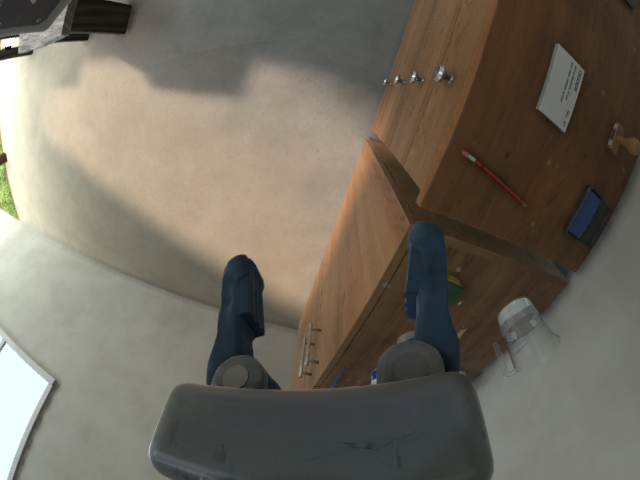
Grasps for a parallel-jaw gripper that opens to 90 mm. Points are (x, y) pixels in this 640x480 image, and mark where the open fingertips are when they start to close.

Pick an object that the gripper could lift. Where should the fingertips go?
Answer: [[498, 195], [510, 177]]

